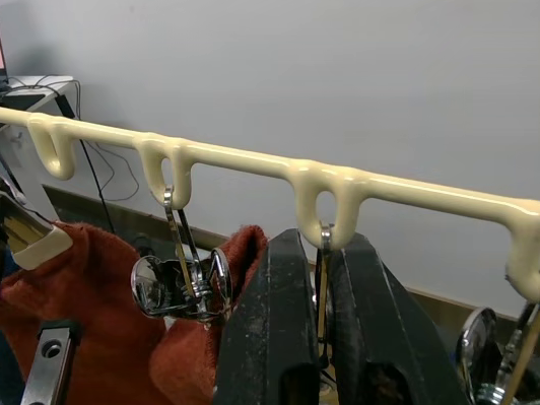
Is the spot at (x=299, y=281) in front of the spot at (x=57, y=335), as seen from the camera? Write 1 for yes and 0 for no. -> 1
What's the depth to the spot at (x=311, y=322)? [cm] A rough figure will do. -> 7cm.
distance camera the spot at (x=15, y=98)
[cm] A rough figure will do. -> 91cm.
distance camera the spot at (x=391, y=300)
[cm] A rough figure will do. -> 7cm.
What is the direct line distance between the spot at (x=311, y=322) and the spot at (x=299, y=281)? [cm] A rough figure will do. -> 1cm.
